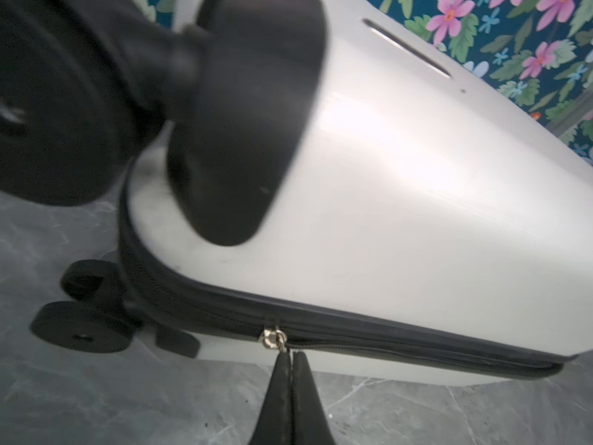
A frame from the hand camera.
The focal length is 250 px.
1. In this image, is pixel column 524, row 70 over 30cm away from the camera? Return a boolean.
true
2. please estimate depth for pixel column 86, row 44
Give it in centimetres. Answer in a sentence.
In camera coordinates, pixel column 86, row 44 has a depth of 5.1cm.
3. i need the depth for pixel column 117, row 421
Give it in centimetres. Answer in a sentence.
The estimated depth of pixel column 117, row 421 from the camera is 17.1cm.
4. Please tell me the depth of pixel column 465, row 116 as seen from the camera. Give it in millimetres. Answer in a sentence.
Seen from the camera, pixel column 465, row 116 lies at a depth of 88mm.
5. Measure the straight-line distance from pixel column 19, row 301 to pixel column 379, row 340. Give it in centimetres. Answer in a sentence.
In the real scene, pixel column 19, row 301 and pixel column 379, row 340 are separated by 26.3cm, point to point.
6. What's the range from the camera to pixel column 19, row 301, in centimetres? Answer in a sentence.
The distance between the lens and pixel column 19, row 301 is 19.1cm.
